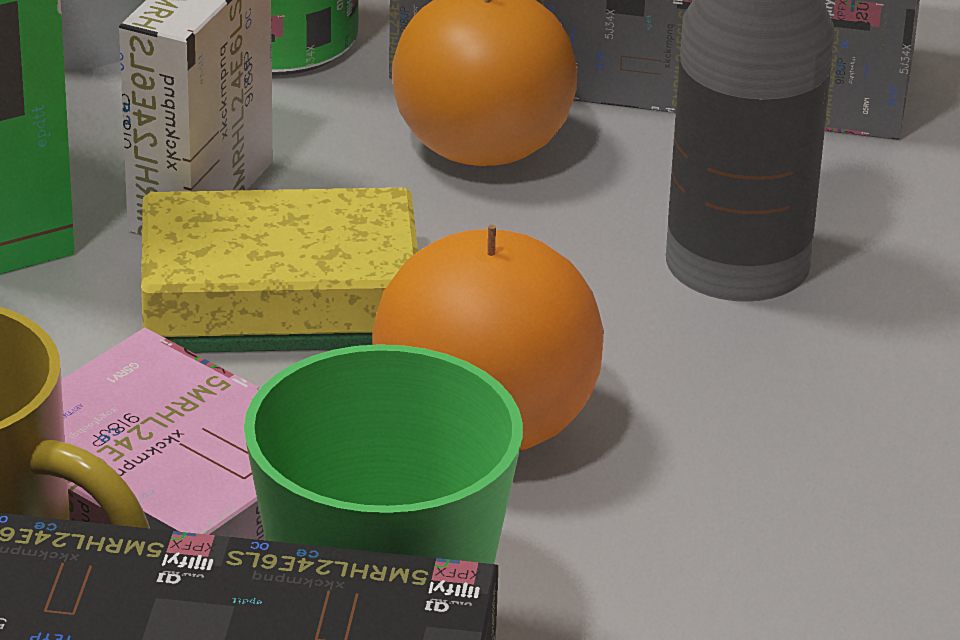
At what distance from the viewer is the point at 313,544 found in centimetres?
89.3

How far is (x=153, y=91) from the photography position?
1.099m

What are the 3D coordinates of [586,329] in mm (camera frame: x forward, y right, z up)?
(1010, 34, -3)

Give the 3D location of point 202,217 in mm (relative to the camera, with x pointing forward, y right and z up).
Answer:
(1097, -95, 35)

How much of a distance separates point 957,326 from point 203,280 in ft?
0.854

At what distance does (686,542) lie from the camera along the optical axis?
3.291ft

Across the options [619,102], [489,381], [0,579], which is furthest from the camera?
[619,102]

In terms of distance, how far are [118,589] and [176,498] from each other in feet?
0.330

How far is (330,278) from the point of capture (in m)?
1.069

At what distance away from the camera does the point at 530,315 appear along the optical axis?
39.24 inches

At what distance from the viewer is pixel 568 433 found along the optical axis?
1048mm

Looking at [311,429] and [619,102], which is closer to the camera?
[311,429]

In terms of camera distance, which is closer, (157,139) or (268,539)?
(268,539)

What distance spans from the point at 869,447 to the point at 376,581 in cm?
23.6

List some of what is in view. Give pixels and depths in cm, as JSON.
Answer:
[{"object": "sponge", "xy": [271, 266], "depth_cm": 107.4}, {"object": "box", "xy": [195, 97], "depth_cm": 109.9}]

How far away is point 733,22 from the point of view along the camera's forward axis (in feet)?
3.471

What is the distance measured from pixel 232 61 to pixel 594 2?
15.1cm

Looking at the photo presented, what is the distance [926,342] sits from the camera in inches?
43.13
